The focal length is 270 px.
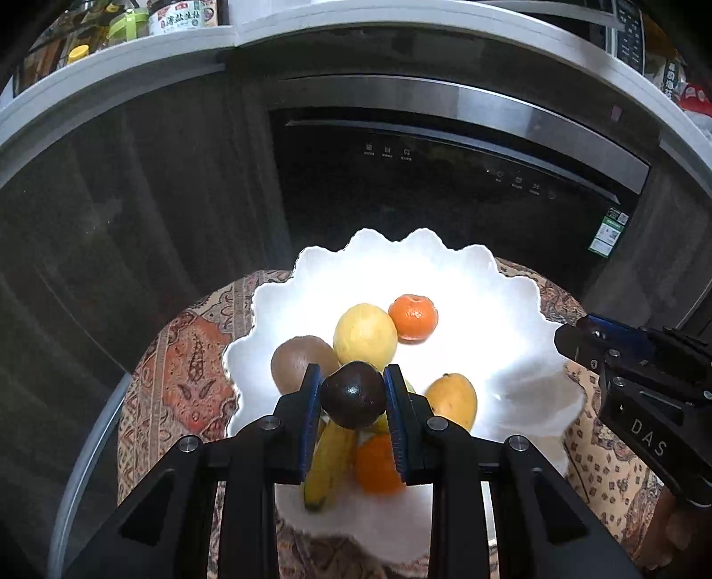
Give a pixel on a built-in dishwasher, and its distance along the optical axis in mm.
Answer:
[444, 178], 345 mm

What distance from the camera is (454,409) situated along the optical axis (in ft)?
0.586

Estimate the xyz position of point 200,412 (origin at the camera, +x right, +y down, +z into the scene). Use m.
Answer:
(-0.145, 0.105, 0.218)

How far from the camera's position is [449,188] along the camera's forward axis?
0.355 metres

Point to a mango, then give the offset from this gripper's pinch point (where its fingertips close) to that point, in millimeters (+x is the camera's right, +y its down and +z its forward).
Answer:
(452, 398), offset (74, 36, 53)

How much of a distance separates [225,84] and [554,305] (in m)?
0.579

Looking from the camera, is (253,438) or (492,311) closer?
(253,438)

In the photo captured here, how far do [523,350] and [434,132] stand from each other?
0.958ft

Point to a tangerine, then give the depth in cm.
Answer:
[414,311], 23.8 cm

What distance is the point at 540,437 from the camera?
15.9cm

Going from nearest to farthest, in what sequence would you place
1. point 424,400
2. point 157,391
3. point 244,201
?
point 424,400 < point 157,391 < point 244,201

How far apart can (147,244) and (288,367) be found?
27.8 cm

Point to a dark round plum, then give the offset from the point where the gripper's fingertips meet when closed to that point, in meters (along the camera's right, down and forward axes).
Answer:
(354,394), offset (0.001, 0.001, -0.027)

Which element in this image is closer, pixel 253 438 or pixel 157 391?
pixel 253 438

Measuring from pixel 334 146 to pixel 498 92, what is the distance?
9.92 inches

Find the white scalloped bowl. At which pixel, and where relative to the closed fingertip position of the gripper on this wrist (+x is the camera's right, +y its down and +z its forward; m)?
[511,312], offset (0.157, -0.025, 0.107)

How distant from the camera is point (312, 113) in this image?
1.115 ft

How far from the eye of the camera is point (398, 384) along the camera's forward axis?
0.346ft

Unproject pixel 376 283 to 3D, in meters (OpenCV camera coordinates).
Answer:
(0.025, -0.020, 0.281)

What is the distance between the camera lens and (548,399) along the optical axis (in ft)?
0.578

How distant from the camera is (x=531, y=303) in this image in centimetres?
22.3

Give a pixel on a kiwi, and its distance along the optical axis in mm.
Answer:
(296, 357), 192 mm

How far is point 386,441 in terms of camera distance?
0.565 feet
